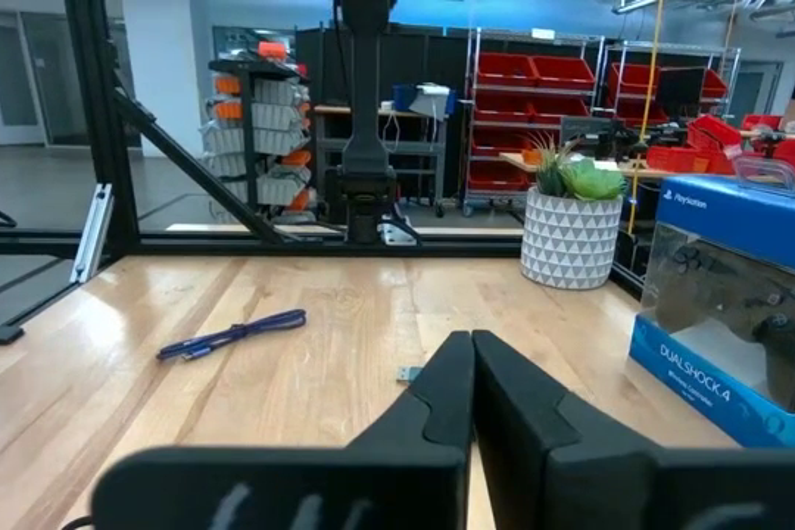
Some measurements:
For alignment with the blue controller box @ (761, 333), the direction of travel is right.
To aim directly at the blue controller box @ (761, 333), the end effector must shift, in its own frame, down.
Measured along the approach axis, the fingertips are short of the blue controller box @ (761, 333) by 0.21 m.
